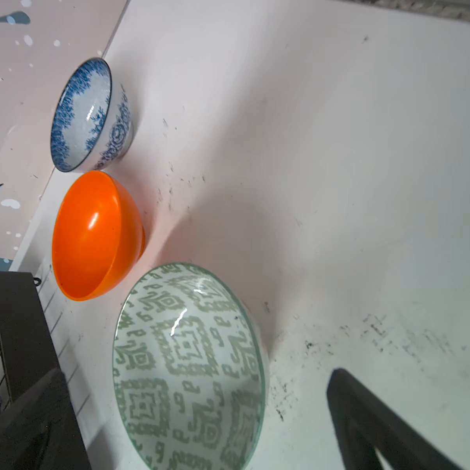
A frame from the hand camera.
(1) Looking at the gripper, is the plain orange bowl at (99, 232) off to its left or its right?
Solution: left
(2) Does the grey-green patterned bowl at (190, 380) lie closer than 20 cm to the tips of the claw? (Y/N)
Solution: Y
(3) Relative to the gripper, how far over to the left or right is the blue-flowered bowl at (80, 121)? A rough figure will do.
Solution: left by 15 cm
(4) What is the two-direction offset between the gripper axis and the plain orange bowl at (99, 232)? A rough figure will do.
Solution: left by 11 cm / down by 4 cm
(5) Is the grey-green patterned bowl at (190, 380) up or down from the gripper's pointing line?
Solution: down
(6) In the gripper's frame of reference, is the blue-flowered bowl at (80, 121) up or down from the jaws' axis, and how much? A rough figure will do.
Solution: up by 6 cm
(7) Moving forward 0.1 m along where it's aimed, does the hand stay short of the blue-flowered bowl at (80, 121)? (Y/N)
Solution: Y
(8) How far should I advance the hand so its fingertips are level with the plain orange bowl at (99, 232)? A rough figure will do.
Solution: 19 cm
